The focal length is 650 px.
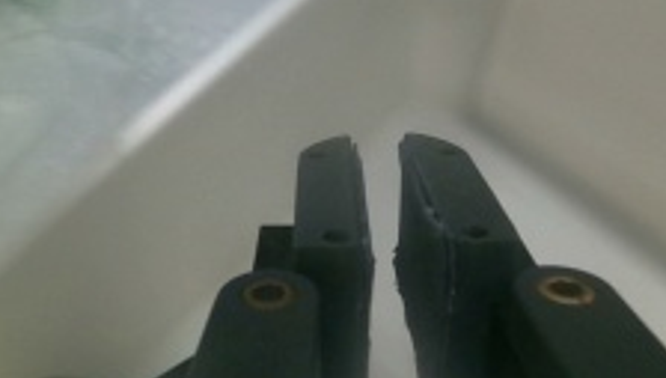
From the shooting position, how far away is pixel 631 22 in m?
0.135

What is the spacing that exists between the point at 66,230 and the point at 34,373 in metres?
0.043

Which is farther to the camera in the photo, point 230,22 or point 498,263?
point 230,22

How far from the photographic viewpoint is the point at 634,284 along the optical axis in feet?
0.577

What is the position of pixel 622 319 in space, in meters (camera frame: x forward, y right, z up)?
(0.064, 0.028, -0.013)

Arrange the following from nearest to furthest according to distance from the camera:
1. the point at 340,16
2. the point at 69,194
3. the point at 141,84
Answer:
the point at 69,194, the point at 340,16, the point at 141,84

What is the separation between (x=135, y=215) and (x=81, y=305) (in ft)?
0.079

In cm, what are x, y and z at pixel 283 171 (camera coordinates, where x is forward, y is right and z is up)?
(16.5, -1.3, 0.5)

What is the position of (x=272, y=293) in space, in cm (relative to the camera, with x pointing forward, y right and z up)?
(7.0, -0.7, -1.1)

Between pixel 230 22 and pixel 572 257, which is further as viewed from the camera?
pixel 230 22

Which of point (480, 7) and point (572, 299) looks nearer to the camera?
point (572, 299)

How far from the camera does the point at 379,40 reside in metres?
0.154

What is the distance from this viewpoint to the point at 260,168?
153 mm

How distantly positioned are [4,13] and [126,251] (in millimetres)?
132

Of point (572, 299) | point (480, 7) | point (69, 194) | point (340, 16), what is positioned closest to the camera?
point (572, 299)

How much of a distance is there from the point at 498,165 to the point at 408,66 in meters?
0.040

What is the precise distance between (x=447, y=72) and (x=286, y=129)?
0.057 meters

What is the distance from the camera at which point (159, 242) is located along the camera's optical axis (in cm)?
14.0

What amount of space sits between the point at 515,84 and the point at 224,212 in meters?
0.087

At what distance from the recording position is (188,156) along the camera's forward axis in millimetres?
127

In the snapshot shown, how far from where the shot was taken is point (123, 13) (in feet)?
0.694

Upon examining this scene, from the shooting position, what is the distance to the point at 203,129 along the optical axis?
0.124 metres

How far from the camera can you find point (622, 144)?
16.5 centimetres
